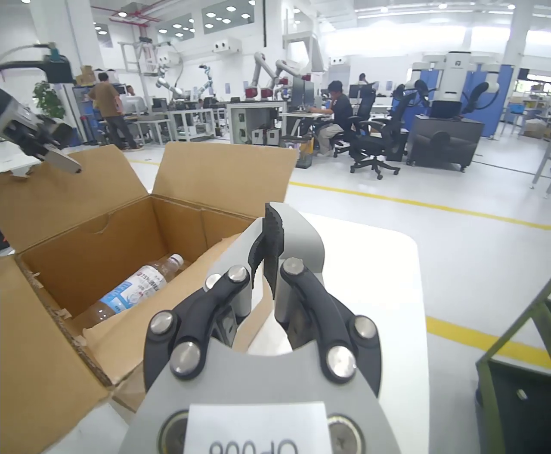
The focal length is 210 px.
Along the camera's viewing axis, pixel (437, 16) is 13.3ft out.
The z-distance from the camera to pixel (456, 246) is 4.7ft.
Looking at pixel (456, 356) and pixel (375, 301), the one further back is pixel (456, 356).
